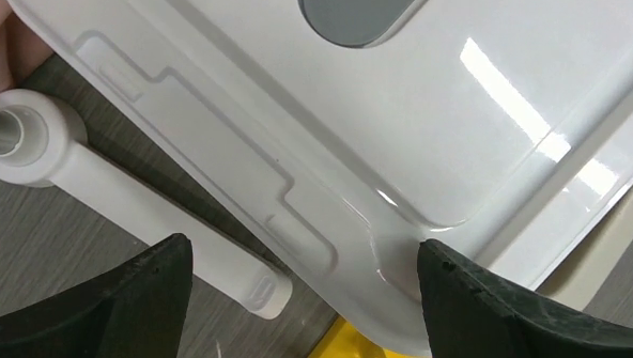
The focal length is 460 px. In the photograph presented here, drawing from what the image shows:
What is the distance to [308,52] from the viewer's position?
0.144 metres

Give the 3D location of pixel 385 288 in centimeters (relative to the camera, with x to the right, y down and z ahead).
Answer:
(2.2, 3.4, 14.5)

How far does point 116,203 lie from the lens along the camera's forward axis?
0.275 meters

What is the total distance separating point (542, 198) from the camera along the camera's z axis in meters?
0.144

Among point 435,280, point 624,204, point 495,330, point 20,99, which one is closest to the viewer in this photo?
point 495,330

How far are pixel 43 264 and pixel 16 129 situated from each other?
0.321 feet

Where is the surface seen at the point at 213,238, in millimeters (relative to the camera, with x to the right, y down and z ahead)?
(-63, 36, 279)

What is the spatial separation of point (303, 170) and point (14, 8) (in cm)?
10.4

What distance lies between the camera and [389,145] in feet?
0.478

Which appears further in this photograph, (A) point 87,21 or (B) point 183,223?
(B) point 183,223

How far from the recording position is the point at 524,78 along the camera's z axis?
144mm

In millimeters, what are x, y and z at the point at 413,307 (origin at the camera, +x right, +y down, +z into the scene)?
(31, 41, 145)

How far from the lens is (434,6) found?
144mm

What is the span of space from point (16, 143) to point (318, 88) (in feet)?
0.638

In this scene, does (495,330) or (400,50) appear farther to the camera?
(400,50)

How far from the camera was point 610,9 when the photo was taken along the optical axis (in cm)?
14.2

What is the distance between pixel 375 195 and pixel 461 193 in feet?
0.089

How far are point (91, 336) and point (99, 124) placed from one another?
0.806 ft

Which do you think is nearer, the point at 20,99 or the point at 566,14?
the point at 566,14

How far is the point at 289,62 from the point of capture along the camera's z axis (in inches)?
5.66

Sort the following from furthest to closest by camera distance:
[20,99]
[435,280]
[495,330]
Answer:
[20,99] > [435,280] > [495,330]

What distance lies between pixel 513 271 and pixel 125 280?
0.112 m

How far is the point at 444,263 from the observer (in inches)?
4.78
